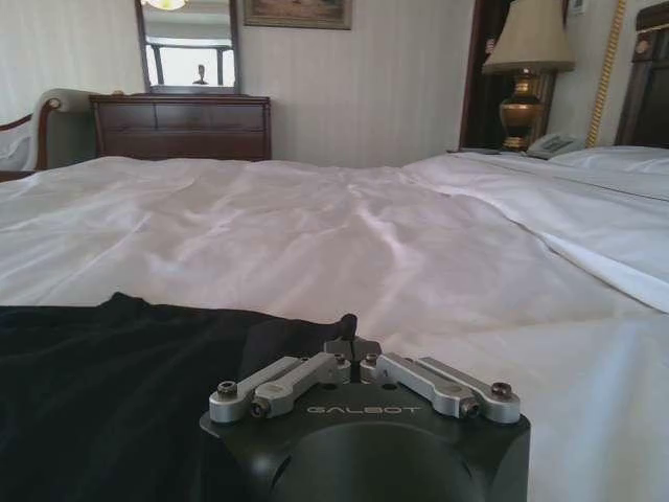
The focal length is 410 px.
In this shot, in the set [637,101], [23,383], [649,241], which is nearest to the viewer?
[23,383]

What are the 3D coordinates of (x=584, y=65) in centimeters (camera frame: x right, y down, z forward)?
(117.6, -87.1, 186.4)

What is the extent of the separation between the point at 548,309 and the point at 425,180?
0.76 m

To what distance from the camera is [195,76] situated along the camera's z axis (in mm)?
2858

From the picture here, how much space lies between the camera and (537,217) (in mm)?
603

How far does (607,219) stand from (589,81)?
1.71m

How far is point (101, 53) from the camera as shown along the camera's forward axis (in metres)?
2.75

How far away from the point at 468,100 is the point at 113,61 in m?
2.53

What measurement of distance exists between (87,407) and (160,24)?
313.3cm

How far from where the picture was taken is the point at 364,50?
2.94 meters

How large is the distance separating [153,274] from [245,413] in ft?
1.19

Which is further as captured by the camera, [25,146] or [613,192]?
[25,146]

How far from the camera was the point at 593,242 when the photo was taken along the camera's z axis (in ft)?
1.64

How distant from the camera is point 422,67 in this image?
301.7 cm

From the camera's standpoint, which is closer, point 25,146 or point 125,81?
point 25,146

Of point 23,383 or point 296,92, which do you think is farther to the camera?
point 296,92

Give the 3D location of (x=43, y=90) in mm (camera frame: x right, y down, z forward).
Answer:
(-1965, -1124, 2777)

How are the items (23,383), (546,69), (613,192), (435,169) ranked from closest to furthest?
(23,383) < (613,192) < (435,169) < (546,69)

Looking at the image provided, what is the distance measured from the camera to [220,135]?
260.6 cm

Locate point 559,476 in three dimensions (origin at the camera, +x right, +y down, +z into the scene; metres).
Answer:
(0.125, 0.121, 0.220)

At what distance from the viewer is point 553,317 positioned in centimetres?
37.4

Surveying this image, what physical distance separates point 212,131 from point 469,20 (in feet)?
6.62

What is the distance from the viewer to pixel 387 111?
3.09 m
